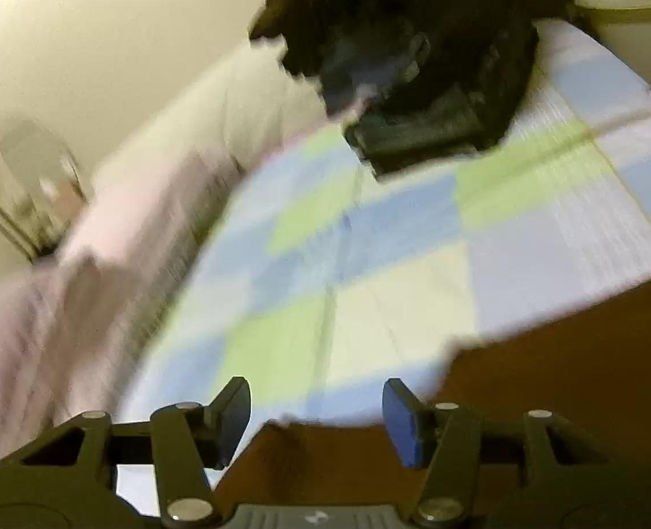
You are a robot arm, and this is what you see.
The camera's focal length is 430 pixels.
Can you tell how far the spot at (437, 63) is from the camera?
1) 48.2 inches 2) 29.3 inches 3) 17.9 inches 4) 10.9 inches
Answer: 3
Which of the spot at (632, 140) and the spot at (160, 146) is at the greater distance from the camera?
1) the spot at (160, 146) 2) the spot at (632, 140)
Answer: 1
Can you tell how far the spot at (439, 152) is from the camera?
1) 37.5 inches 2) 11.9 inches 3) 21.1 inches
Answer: 3
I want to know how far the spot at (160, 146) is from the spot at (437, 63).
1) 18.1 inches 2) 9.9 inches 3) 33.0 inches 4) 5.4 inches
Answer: 3
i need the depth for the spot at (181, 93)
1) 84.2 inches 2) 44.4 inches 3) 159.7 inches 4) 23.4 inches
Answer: 2
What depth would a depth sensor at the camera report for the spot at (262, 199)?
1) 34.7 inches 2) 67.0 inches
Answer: 1
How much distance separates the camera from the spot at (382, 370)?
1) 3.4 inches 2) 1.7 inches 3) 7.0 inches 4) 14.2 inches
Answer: 4
